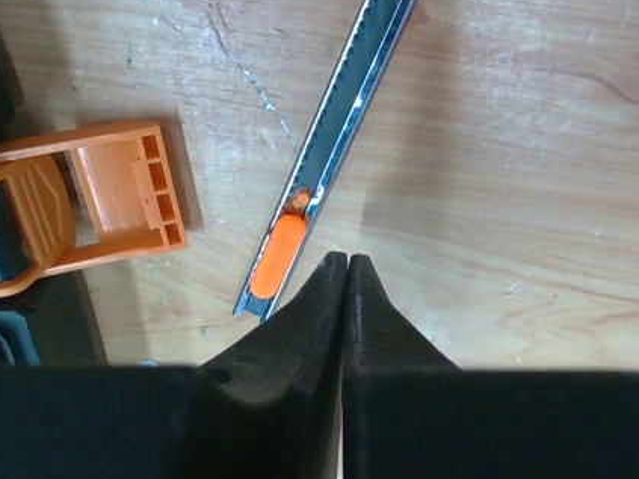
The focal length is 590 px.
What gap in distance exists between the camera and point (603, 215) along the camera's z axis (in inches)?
6.03

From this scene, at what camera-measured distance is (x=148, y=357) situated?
20.3 cm

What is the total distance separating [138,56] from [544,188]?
4.37 inches

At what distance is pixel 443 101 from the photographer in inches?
5.67

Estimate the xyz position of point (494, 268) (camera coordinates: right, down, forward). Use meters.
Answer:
(0.051, 0.008, 0.167)

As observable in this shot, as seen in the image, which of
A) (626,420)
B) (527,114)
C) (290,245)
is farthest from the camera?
(290,245)

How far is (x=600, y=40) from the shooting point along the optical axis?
0.428ft

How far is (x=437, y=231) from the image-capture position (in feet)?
0.536

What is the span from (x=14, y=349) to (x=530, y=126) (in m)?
0.145

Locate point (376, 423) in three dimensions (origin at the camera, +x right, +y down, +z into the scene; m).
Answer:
(0.003, 0.010, 0.033)

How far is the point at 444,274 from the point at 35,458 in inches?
5.76

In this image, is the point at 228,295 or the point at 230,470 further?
the point at 228,295

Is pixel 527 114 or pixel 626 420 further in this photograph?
pixel 527 114

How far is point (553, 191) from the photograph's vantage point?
5.98 inches

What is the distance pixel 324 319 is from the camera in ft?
0.333

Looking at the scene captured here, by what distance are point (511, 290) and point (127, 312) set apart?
0.391ft

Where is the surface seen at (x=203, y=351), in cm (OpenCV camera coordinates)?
(-3.7, 3.6, 19.8)

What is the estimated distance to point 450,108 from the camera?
0.145 meters

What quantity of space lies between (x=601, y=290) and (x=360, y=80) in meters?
0.093

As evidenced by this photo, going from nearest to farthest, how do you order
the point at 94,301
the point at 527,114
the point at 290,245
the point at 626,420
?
1. the point at 626,420
2. the point at 527,114
3. the point at 290,245
4. the point at 94,301

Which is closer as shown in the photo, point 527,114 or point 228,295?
point 527,114

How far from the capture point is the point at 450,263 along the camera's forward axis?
168mm
